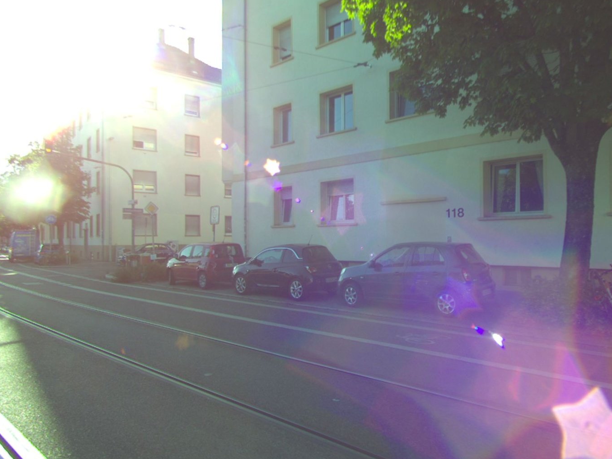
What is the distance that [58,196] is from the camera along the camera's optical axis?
31.5 m

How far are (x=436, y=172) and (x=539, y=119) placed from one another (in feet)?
17.6

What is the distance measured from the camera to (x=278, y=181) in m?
17.9

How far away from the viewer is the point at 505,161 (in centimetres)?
1189

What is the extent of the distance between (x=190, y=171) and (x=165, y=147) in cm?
258

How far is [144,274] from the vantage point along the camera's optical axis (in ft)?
60.3

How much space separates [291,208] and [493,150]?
9271mm

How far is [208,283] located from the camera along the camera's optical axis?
49.5ft

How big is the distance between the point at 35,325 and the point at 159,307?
2.65 m

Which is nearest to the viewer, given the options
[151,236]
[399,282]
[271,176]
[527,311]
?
[527,311]

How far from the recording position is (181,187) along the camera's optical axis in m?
36.9

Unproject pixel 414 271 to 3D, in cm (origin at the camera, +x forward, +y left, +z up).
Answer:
(948, -234, -88)

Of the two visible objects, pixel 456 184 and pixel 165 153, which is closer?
pixel 456 184

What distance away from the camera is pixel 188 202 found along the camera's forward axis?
37.2 metres

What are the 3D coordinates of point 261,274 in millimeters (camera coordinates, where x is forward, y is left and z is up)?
(12937, 1234, -1250)

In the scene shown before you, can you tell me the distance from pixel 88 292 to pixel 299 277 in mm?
7380

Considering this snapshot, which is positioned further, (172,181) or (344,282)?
(172,181)

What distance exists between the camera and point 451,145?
12481mm

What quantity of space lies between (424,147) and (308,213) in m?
5.26

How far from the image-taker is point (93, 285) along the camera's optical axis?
1755 cm

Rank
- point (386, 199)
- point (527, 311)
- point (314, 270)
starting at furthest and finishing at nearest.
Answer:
point (386, 199), point (314, 270), point (527, 311)

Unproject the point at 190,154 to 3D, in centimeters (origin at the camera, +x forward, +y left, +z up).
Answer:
(3778, 931, 594)

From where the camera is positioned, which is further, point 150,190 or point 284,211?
point 150,190
